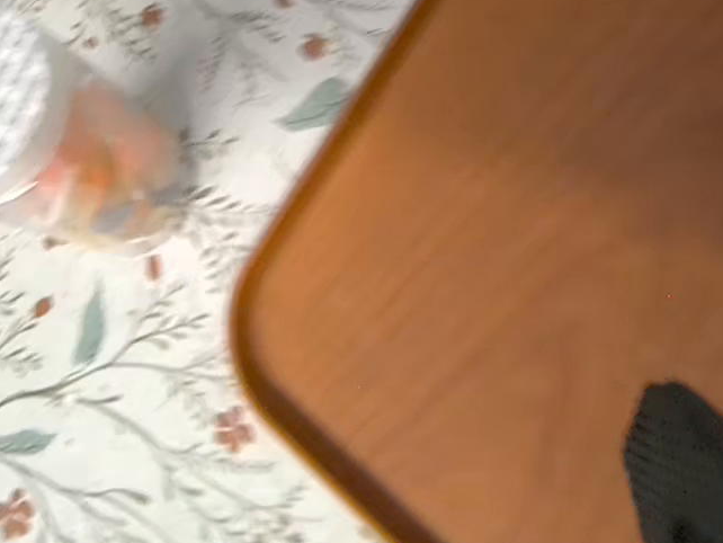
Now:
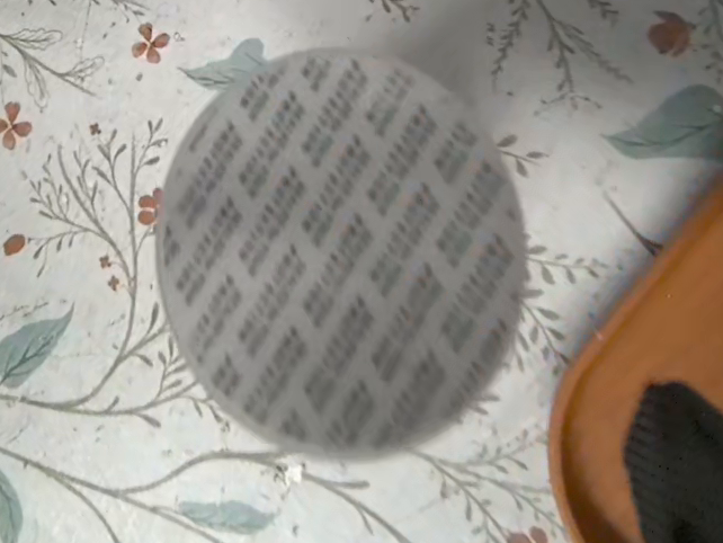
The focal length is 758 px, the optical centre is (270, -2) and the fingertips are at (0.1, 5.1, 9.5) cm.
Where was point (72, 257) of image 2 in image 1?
out of view
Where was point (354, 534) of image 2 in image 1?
[110, 437]
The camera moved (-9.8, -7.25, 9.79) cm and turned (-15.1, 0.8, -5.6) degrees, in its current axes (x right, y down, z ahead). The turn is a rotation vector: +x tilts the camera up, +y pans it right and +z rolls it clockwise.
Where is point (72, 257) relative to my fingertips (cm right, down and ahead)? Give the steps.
In image 1: out of view, so can't triangulate
Estimated depth ≈ 24.3 cm
Right of the camera ≈ -6.3 cm
Down from the camera ≈ 7.8 cm
From the fingertips = (right, down, depth) - fingertips = (-6.3, 7.8, 24.3) - (0.1, 5.1, 9.5) = (-6.4, 2.7, 14.8) cm
Between the fingers? no
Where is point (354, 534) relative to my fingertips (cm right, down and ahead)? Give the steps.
In image 1: (110, 437)
Lens distortion: small
With the camera's turn undone = (110, 437) rotated by (15.1, -0.8, 5.6) degrees = (87, 186)
Parallax in y = 186 - 534 = -348 px
Pixels from centre = 186 - (-2) = 188 px
Depth = (focal length * move down - pixels from centre * move ahead) / parallax = (758 * (-7.25) - 188 * 9.79) / (-348) = (-5495.5 - 1840.52) / (-348) = -7336.02 / (-348) = 21.1 cm
Right of the camera ≈ 2.3 cm
Down from the camera ≈ 14.0 cm
From the fingertips = (right, down, depth) - fingertips = (2.3, 14.0, 21.1) - (0.1, 5.1, 9.5) = (2.2, 8.9, 11.6) cm
Between the fingers? no
